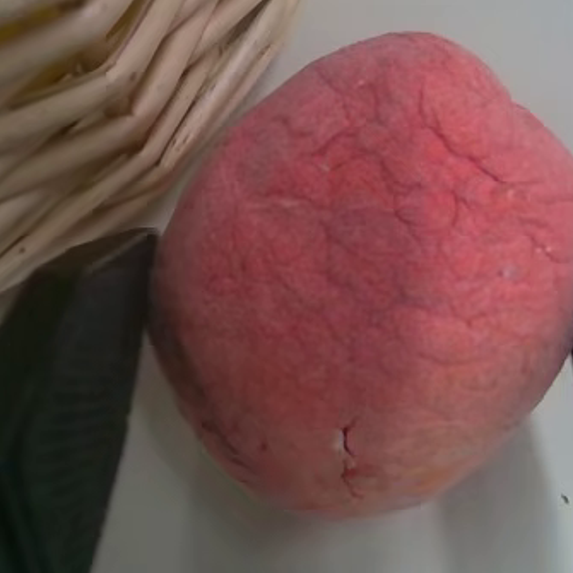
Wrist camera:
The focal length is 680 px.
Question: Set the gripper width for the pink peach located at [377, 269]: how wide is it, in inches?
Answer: My estimate is 2.2 in.

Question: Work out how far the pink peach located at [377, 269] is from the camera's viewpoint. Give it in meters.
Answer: Its depth is about 0.074 m.

